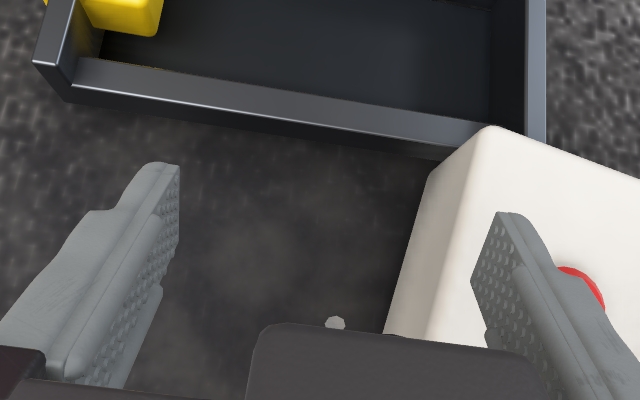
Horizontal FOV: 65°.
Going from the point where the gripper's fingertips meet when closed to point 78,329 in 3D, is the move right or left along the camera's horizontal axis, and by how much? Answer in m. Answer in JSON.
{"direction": "left", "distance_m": 0.047}

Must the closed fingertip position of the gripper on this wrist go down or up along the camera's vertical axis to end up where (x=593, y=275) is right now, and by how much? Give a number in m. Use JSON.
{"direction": "down", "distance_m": 0.028}

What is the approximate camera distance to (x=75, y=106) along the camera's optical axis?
0.32 meters

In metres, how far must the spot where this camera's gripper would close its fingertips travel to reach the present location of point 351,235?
0.17

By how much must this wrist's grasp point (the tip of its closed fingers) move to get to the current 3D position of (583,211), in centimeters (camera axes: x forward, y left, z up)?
(8.9, -12.4, 0.3)

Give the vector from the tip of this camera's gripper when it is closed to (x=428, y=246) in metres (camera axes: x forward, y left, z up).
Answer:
(0.114, -0.054, -0.017)

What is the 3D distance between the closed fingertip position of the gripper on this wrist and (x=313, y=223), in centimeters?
16.2

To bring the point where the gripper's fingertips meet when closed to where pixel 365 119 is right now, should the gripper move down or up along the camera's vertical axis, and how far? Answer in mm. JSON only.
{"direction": "up", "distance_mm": 55}

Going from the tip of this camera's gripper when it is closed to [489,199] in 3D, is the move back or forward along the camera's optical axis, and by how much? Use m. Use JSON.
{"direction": "forward", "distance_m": 0.084}

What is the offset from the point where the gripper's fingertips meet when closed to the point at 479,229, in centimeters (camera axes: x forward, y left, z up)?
(7.9, -7.1, -0.6)

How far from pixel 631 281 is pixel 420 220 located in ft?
0.37

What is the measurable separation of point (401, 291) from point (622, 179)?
0.13m

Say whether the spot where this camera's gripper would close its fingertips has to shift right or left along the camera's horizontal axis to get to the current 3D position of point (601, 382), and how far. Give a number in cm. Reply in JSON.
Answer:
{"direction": "right", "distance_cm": 5.1}

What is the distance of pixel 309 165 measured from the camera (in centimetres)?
32.9

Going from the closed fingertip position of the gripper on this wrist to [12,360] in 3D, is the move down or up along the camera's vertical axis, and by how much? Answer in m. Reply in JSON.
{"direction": "down", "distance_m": 0.017}

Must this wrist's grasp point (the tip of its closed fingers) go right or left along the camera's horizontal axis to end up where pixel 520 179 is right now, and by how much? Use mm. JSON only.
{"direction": "right", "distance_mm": 93}

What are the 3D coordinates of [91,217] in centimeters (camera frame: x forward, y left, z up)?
(11.8, 5.3, -0.4)

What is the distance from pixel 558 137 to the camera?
1.177 feet

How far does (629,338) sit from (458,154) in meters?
0.12

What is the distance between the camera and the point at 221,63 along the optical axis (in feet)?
1.06
